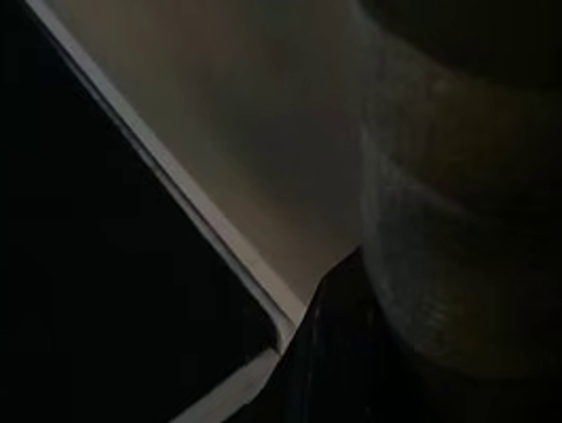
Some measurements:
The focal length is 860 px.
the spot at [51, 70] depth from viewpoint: 38.9 in
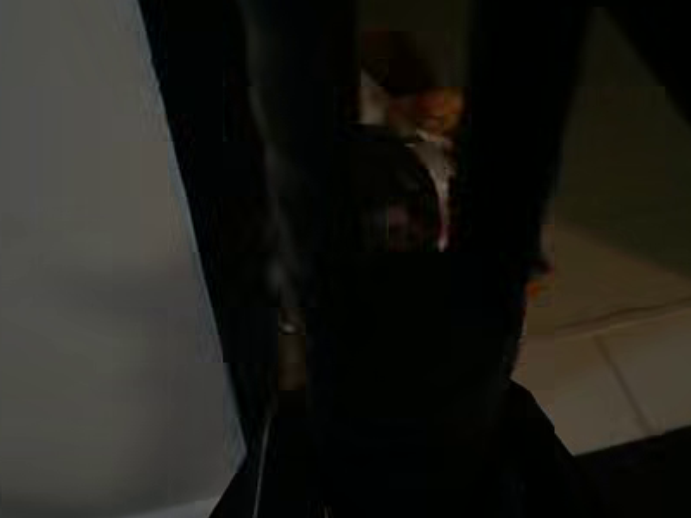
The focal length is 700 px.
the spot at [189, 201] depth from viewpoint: 14.0 in
